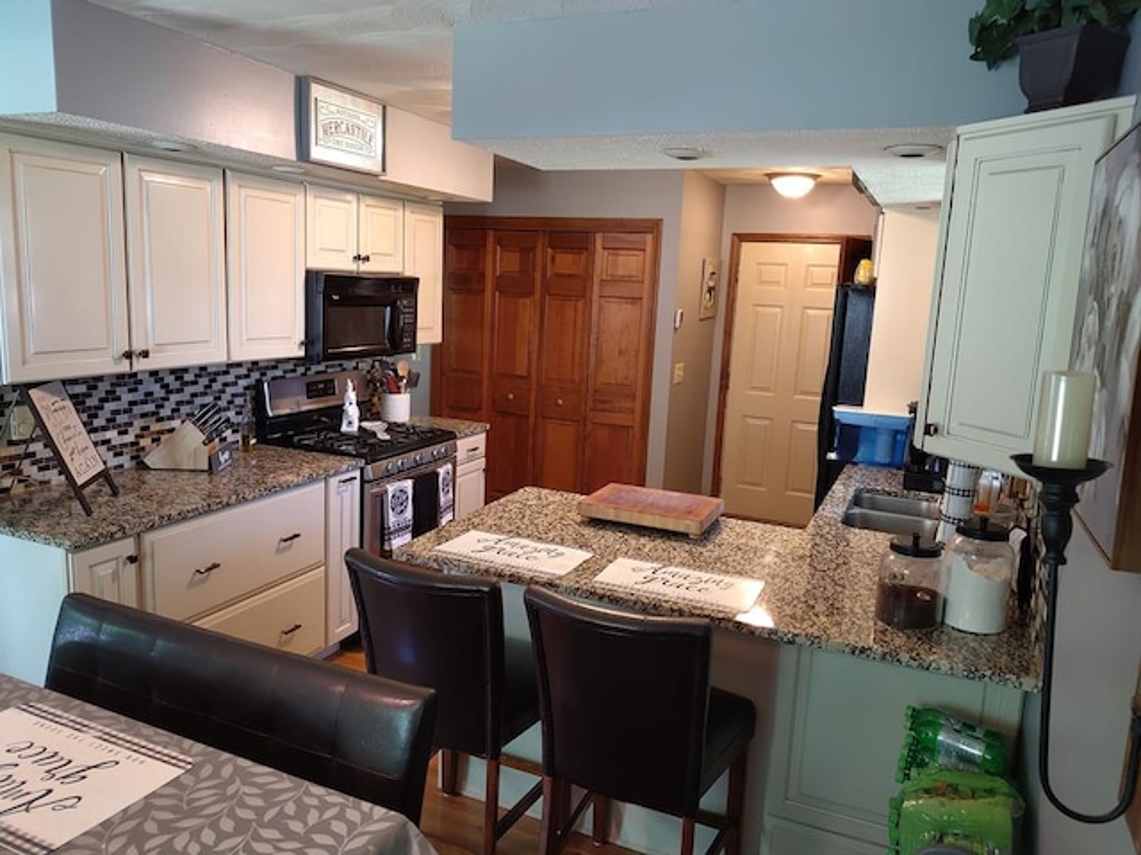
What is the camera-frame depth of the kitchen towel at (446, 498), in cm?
403.9
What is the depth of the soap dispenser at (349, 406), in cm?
400.8
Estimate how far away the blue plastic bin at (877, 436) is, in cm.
379.9
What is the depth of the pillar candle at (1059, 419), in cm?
87.7
